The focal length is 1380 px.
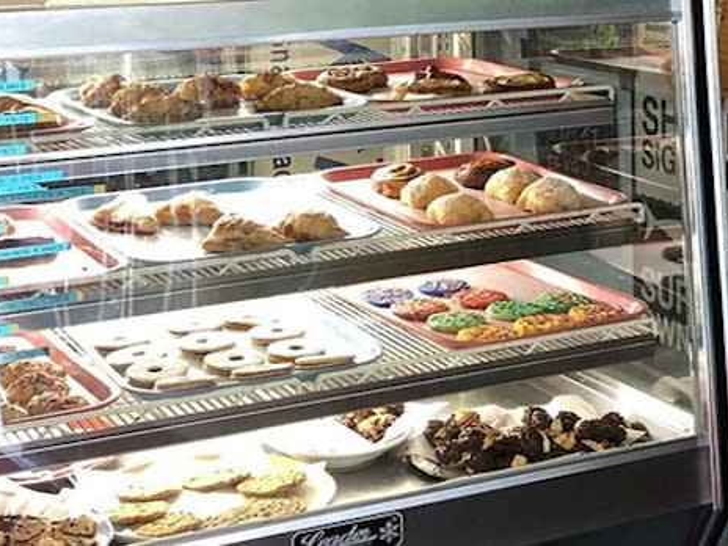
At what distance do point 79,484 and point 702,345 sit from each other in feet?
3.49

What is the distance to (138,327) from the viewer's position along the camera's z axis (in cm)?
233

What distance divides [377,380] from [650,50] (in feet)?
2.37

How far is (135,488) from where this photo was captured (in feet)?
7.38

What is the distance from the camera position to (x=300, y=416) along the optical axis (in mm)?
2155

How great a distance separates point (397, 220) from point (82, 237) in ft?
1.80

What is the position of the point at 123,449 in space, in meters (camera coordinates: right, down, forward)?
(-0.35, 0.26, 2.03)

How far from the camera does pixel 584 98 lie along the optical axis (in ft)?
7.86

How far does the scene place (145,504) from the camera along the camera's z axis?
2.19m

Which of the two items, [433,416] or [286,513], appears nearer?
[286,513]

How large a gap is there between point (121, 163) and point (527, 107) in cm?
72

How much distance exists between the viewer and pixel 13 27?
5.93 ft

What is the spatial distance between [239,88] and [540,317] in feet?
2.28

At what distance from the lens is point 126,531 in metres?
2.12

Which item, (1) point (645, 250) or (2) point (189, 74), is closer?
(2) point (189, 74)

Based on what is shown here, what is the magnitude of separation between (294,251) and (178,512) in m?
0.45

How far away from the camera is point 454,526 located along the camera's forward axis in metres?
2.22

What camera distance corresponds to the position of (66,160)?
1998 mm

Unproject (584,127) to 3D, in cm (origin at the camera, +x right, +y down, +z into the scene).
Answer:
(39, -26, 244)

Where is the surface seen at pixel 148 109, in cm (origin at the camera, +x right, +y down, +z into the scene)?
(-33, -25, 209)
